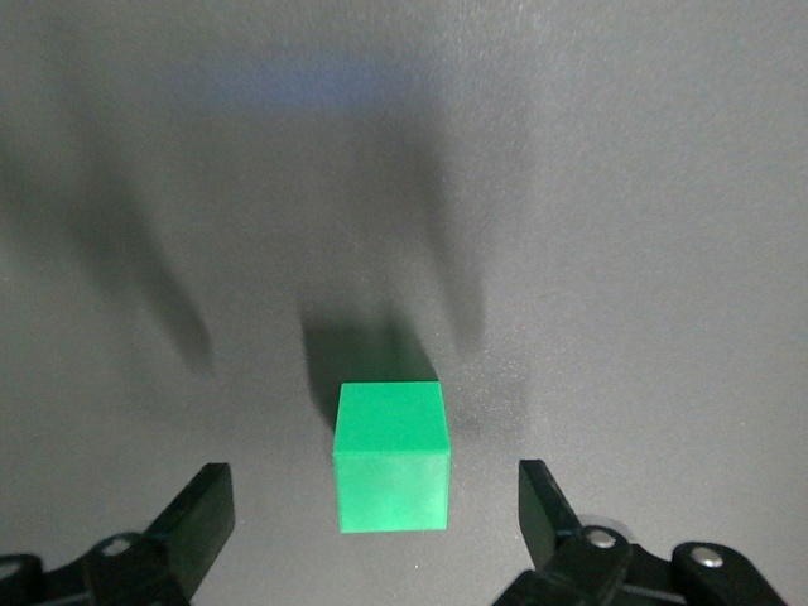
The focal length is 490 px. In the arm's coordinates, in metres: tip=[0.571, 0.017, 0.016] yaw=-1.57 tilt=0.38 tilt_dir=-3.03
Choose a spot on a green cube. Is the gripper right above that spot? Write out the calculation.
Green cube: pixel (392, 456)
Going straight down, the gripper lands at: (377, 493)
Offset right in the picture ≈ 0.006 m
Offset up in the picture ≈ 0.027 m
Picture right, in the arm's axes = (cos(yaw), sin(yaw)) = (cos(-1.57), sin(-1.57)) = (0.001, -1.000)
Picture up, in the arm's axes = (-sin(yaw), cos(yaw)) = (1.000, 0.001)
Move = offset right * picture right + offset up * picture up = 0.006 * (0.001, -1.000) + 0.027 * (1.000, 0.001) = (0.027, -0.006) m
New position = tip + move = (0.571, 0.017) + (0.027, -0.006) = (0.598, 0.011) m
Length of the move = sqrt(0.027^2 + (-0.006)^2) = 0.028 m
Lined up (within 0.02 m)? 0.028 >= 0.02, so no
